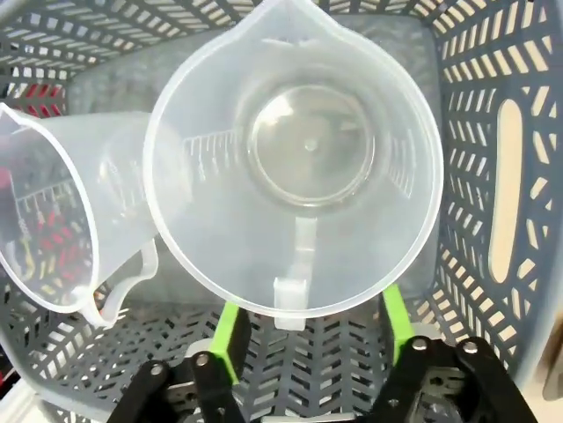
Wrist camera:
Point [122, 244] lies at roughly 137 millimeters from the camera.
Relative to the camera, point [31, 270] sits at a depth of 136 millimeters.
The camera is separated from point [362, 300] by 103 millimeters.
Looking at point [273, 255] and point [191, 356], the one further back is point [273, 255].
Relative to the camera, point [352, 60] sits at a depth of 93 millimeters.
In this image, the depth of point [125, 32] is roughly 153 millimeters.
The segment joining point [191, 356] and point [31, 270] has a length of 115 millimeters.
